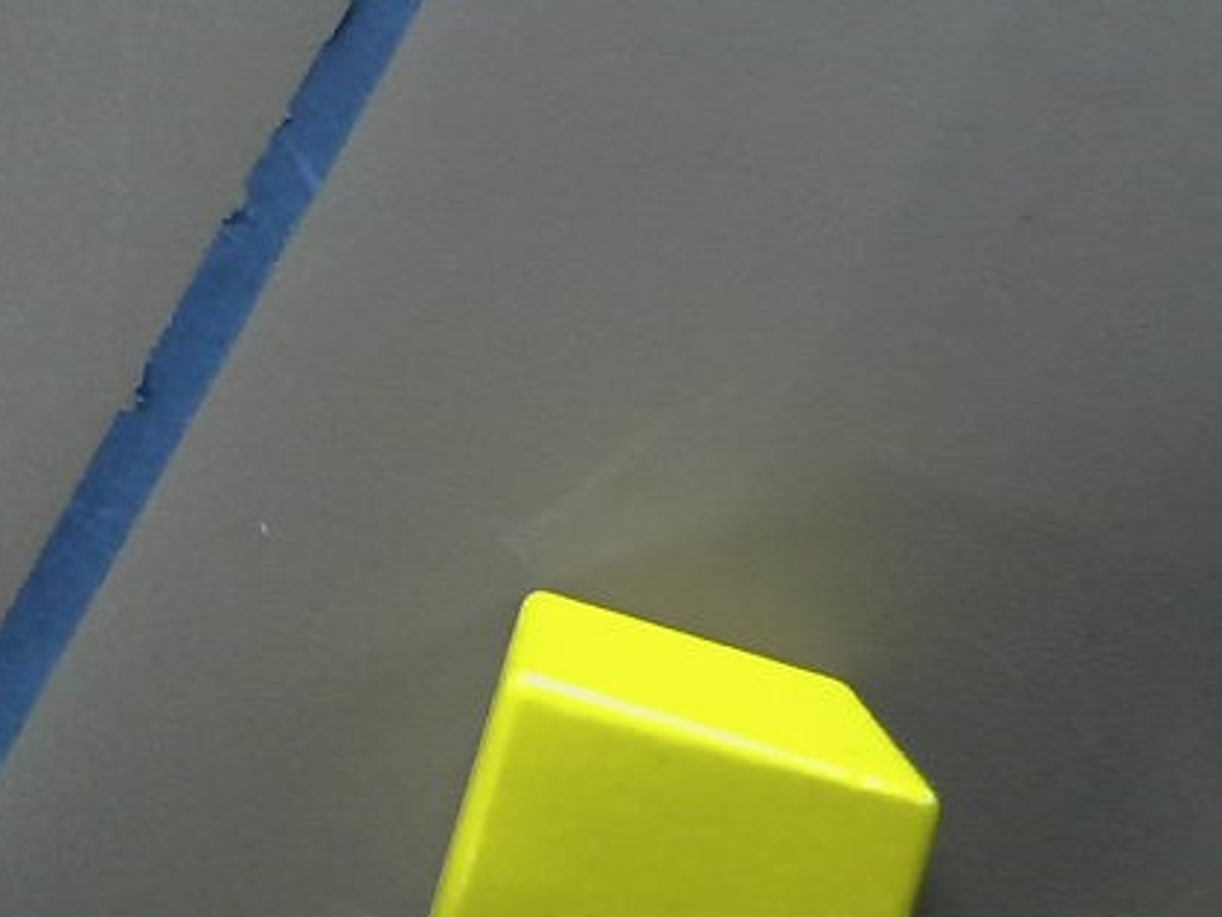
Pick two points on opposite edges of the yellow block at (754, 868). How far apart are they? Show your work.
Physical span: about 5.0 cm
Edge pixels: (469, 784), (910, 914)
Apparent span = sqrt((910 - 469)^2 + (914 - 784)^2) = 460 px
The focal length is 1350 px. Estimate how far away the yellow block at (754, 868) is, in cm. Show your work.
Distance = focal length * physical span / apparent span = 1350 * 5.0 / 460 = 14.7 cm
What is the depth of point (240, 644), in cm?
19.5
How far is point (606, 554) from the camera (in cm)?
19.6
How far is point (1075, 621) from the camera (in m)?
0.196
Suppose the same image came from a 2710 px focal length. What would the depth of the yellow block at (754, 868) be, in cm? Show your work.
Distance = focal length * physical span / apparent span = 2710 * 5.0 / 460 = 29.5 cm
